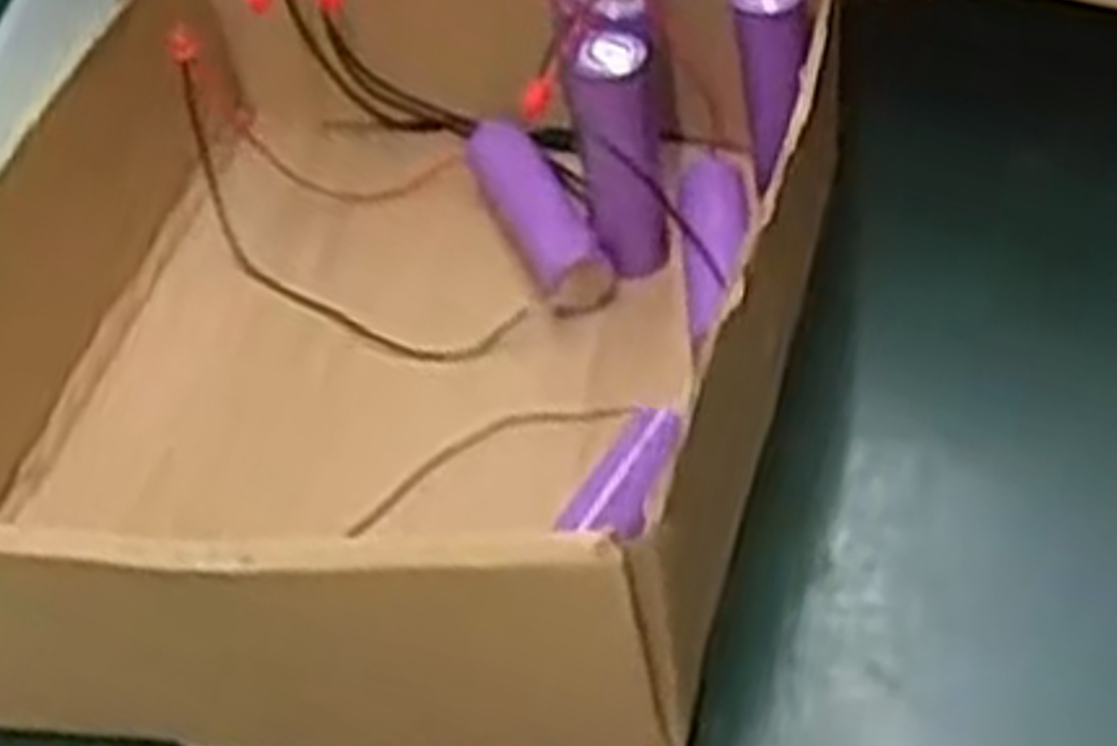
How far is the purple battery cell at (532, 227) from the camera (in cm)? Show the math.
Edges: (486, 120), (594, 309)
Physical size ≈ 5.7 cm
Size in the image = √((594 - 486)² + (309 - 120)²) = 218 px
Focal length ≈ 2030 px
Depth = focal length · physical size / size in the image = 2030 · 5.7 / 218 = 53.1 cm
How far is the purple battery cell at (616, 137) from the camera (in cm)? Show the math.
Edges: (607, 23), (626, 280)
Physical size ≈ 6.5 cm
Size in the image = √((626 - 607)² + (280 - 23)²) = 258 px
Depth = focal length · physical size / size in the image = 2030 · 6.5 / 258 = 51.1 cm
